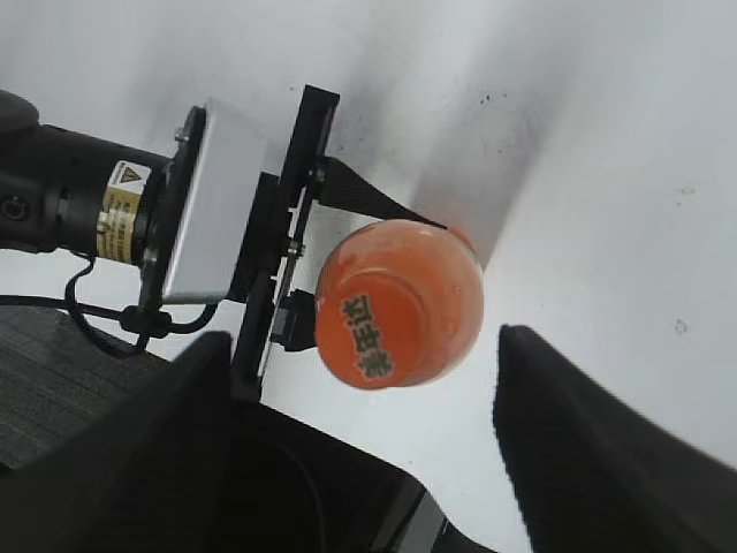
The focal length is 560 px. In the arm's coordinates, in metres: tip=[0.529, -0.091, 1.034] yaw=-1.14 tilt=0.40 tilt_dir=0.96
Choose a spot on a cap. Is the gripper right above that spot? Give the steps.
Cap: at (375, 323)
Spot straight below the gripper: (383, 347)
Error right in the image ≈ -0.002 m
Error up in the image ≈ 0.007 m
Image right, in the arm's axes = (cos(yaw), sin(yaw)) = (cos(-1.14), sin(-1.14)) = (0.418, -0.909)
Image up, in the arm's axes = (-sin(yaw), cos(yaw)) = (0.909, 0.418)
Move = error right × image right + error up × image up = -0.002 × (0.418, -0.909) + 0.007 × (0.909, 0.418) = (0.006, 0.005) m
New position = tip + move = (0.529, -0.091) + (0.006, 0.005) = (0.535, -0.086) m
Distance to move = √(0.006² + 0.005²) = 0.008 m
Lined up (within 0.02 m)? 0.008 < 0.02, so yes
